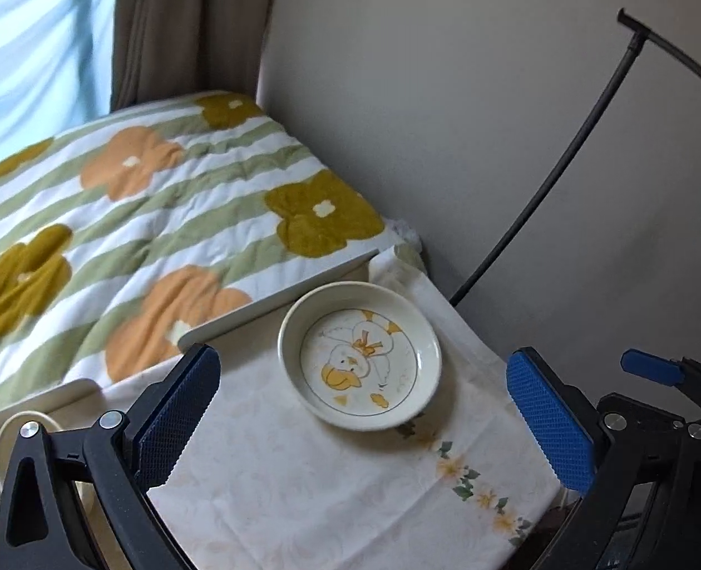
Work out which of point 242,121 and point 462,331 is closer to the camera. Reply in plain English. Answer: That would be point 462,331.
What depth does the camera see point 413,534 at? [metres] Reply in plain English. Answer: About 0.252 metres.
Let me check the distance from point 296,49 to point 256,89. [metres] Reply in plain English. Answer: About 0.315 metres, straight-line.
